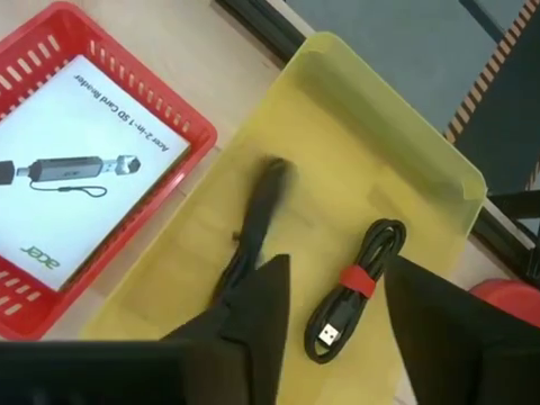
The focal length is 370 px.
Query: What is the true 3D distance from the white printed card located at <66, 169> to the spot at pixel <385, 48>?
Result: Approx. 135.0 centimetres.
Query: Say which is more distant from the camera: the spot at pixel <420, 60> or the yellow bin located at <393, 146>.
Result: The spot at pixel <420, 60>.
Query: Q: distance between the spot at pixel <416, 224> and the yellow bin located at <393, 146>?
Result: Approx. 8.0 centimetres.
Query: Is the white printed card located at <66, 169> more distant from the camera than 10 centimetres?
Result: Yes.
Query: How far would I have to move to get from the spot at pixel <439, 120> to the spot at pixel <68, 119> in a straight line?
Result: Approx. 140.8 centimetres.
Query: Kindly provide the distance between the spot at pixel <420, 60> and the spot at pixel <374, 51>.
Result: Approx. 21.3 centimetres.
